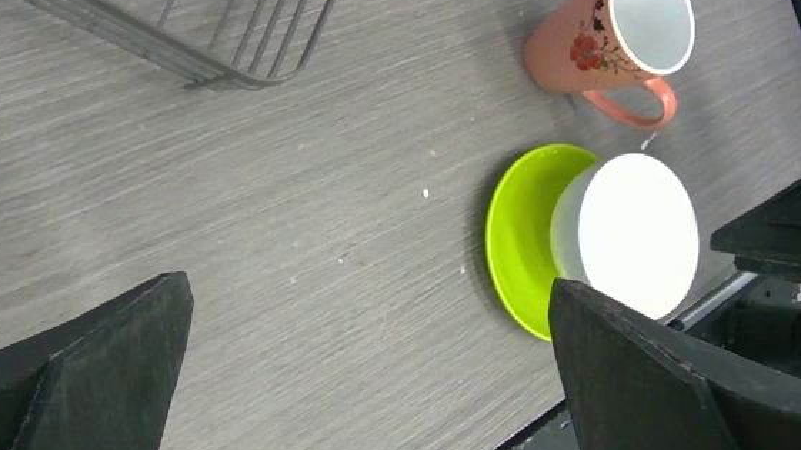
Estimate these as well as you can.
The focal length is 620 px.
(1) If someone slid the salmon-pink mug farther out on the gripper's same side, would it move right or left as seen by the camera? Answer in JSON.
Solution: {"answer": "right"}
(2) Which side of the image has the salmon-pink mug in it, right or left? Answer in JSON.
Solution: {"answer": "right"}
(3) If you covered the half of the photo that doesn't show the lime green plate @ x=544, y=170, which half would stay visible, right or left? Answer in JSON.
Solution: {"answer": "right"}
